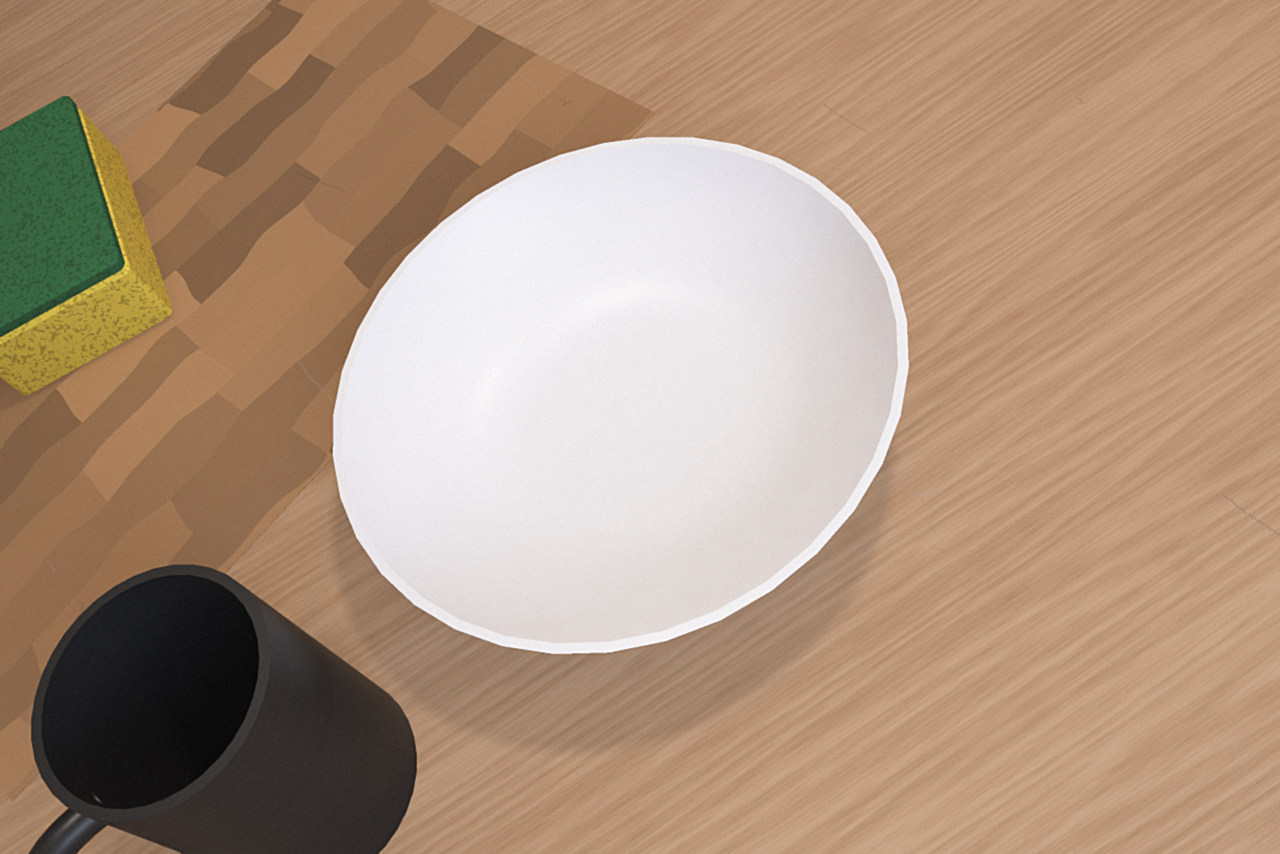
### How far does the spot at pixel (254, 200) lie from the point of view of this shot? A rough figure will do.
55 centimeters

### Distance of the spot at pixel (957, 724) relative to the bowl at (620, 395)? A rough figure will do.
16 centimeters

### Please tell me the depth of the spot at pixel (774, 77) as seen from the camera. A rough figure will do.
51 centimeters

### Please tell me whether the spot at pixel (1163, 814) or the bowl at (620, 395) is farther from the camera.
the bowl at (620, 395)

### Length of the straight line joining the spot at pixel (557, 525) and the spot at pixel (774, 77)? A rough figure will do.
20 centimeters

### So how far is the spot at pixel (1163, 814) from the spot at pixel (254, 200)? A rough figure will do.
41 centimeters

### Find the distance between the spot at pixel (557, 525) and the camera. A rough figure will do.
43 centimeters

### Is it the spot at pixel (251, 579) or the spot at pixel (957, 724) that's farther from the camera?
the spot at pixel (251, 579)

